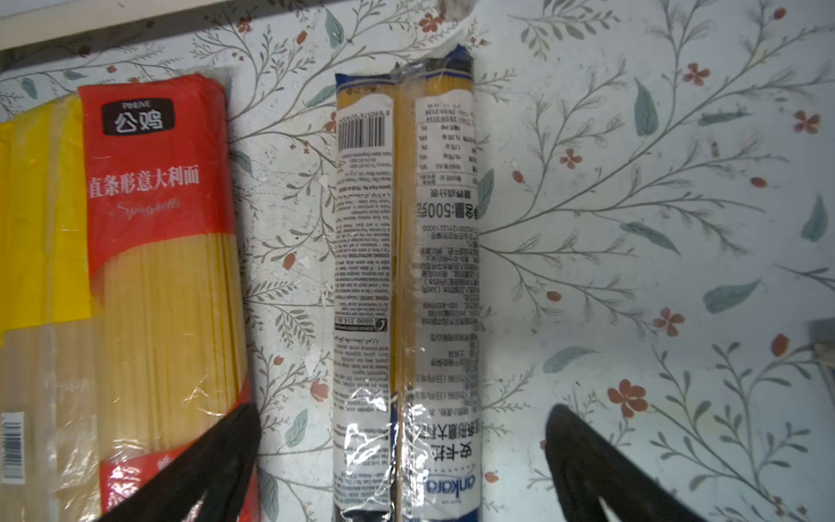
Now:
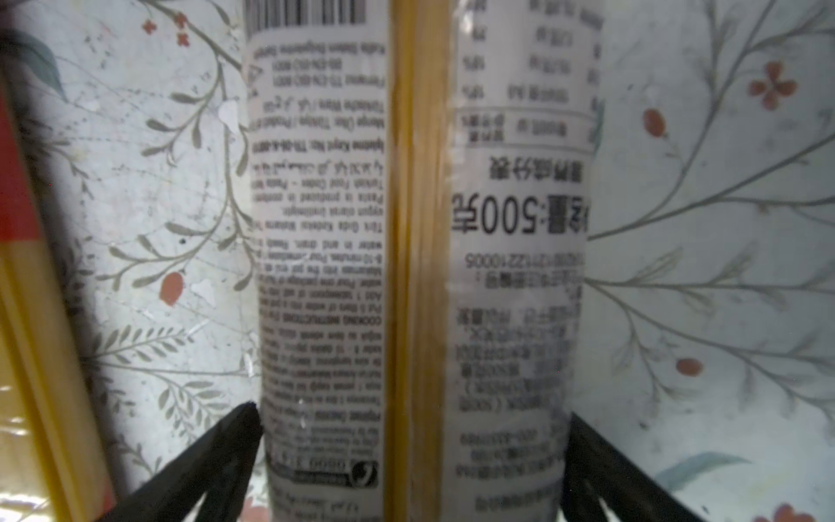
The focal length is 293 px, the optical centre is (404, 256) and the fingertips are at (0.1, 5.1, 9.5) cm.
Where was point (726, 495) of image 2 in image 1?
[588, 374]
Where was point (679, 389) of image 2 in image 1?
[550, 309]
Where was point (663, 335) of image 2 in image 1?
[537, 279]
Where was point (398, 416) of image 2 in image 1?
[396, 297]
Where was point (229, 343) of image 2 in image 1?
[314, 289]
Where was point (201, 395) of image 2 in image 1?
[297, 317]
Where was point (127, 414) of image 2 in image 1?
[258, 329]
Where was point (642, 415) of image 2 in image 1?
[532, 325]
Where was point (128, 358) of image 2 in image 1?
[263, 298]
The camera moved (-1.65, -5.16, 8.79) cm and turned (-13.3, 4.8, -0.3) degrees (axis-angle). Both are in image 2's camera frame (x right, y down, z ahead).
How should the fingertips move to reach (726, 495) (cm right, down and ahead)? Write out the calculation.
Match in image 1: (588, 374)
Lens distortion: small
Without the rotation = (588, 374) rotated by (13.3, -4.8, 0.3) degrees = (545, 298)
Shift in y = 298 - 495 = -197 px
Pixels from centre = 298 - 256 = 42 px
Depth = (focal length * move down - pixels from centre * move ahead) / shift = (293 * (-5.16) - 42 * 8.79) / (-197) = (-1511.88 - 369.18) / (-197) = -1881.06 / (-197) = 9.5 cm
Right of the camera ≈ 10.5 cm
Down from the camera ≈ 7.3 cm
From the fingertips = (right, down, depth) - fingertips = (10.5, 7.3, 9.5) - (0.1, 5.1, 9.5) = (10.4, 2.2, 0.0) cm
Would the fingertips close on that exact spot? no
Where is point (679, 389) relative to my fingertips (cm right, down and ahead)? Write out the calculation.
Match in image 1: (550, 309)
Lens distortion: small
Without the rotation = (550, 309) rotated by (13.3, -4.8, 0.3) degrees = (519, 240)
Shift in x = 519 - 679 = -160 px
Pixels from centre = 519 - 404 = 115 px
Depth = (focal length * move right - pixels from centre * move ahead) / shift = (293 * (-1.65) - 115 * 8.79) / (-160) = (-483.45 - 1010.85) / (-160) = -1494.3 / (-160) = 9.3 cm
Right of the camera ≈ 8.8 cm
Down from the camera ≈ 4.0 cm
From the fingertips = (right, down, depth) - fingertips = (8.8, 4.0, 9.3) - (0.1, 5.1, 9.5) = (8.7, -1.1, -0.2) cm
Would the fingertips close on that exact spot? no
